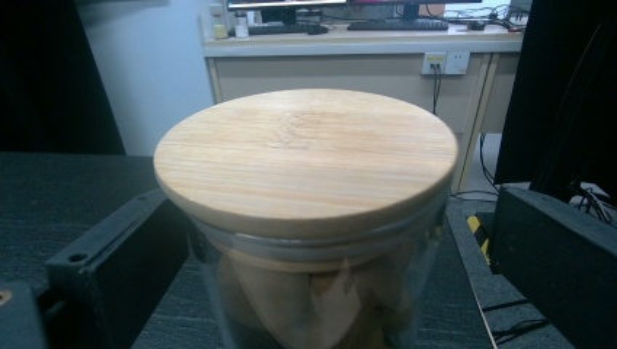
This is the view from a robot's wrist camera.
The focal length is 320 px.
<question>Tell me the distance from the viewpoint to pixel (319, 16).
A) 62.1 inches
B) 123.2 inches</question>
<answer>A</answer>
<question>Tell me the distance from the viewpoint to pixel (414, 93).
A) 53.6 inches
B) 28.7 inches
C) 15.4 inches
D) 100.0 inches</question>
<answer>A</answer>
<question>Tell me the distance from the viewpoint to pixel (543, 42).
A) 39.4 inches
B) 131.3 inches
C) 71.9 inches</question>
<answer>A</answer>
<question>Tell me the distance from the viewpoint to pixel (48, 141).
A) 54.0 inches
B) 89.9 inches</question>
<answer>A</answer>
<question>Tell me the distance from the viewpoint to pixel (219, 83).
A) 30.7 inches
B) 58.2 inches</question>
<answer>B</answer>
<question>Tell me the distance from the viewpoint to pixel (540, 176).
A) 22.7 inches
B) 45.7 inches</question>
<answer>B</answer>
